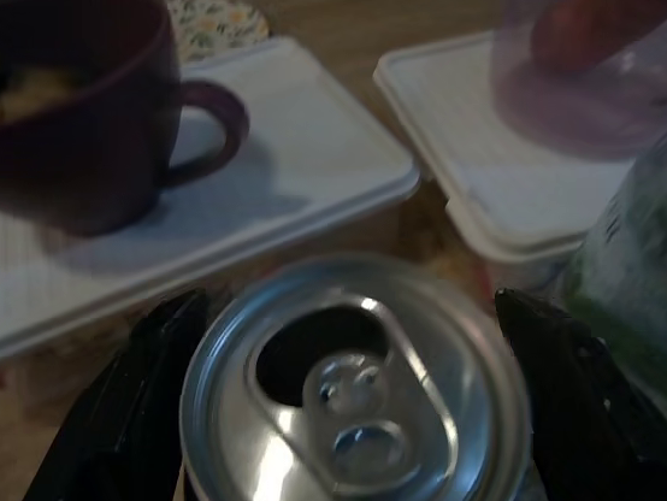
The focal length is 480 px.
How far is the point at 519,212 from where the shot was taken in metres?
0.18

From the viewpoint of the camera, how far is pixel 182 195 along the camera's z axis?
201 mm

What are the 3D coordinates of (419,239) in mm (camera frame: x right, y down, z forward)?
(43, -6, 240)

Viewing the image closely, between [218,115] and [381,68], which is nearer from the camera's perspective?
[218,115]

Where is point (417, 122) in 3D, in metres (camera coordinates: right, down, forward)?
(0.039, -0.059, 0.225)

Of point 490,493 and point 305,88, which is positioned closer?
point 490,493

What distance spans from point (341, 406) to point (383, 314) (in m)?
0.02

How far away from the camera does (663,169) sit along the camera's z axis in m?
0.11

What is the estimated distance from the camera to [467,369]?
7.4 centimetres

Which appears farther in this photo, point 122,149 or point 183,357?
point 122,149

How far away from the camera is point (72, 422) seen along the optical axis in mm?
65

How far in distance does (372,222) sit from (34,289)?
13.5 centimetres

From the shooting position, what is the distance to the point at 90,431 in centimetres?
6.3

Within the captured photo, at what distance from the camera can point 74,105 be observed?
0.13 metres

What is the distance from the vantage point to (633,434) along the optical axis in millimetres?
63

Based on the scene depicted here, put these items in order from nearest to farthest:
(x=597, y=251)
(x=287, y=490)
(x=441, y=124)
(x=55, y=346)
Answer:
1. (x=287, y=490)
2. (x=597, y=251)
3. (x=55, y=346)
4. (x=441, y=124)

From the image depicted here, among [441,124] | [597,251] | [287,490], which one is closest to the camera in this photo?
[287,490]

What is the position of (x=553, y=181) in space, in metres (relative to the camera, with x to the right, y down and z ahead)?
(0.087, -0.027, 0.192)

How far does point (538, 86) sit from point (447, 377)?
0.608 feet

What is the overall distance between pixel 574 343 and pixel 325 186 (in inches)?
5.27

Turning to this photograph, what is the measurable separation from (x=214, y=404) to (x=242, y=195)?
135 mm

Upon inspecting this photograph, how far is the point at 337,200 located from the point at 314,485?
5.38 inches

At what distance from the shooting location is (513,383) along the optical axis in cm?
7.3
